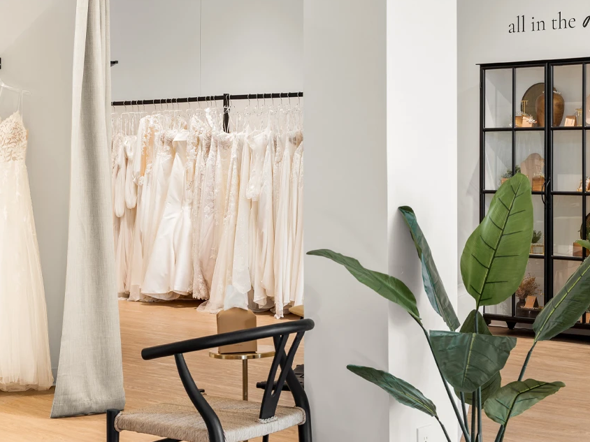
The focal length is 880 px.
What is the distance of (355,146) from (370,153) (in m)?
0.06

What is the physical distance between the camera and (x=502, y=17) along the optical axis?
739 cm

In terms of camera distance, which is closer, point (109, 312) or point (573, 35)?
point (109, 312)

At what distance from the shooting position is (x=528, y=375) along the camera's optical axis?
523 centimetres

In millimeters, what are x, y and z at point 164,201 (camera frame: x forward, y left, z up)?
(8263, 1232, 185)

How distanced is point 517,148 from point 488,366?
4.72 m

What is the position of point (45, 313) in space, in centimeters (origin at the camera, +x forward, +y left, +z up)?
(496, 142, -52)

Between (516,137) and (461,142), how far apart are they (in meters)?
1.02

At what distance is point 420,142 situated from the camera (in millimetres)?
2800

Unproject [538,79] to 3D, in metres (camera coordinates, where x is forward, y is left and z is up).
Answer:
(6.64, -1.84, 1.07)

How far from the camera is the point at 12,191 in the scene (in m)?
4.98

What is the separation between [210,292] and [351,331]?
5.30 metres

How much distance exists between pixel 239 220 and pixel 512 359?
2.73m

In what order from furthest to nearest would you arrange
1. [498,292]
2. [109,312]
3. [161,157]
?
[161,157] → [109,312] → [498,292]

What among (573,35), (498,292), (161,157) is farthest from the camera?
(161,157)

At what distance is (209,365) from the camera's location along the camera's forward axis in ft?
18.8

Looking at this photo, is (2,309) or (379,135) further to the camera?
(2,309)

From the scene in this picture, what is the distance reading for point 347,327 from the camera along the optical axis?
2.75 m

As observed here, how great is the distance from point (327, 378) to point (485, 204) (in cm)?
447

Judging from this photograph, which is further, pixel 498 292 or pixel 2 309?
pixel 2 309

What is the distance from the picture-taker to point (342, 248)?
2.77m

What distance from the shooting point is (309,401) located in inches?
112

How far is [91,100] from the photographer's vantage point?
463 centimetres
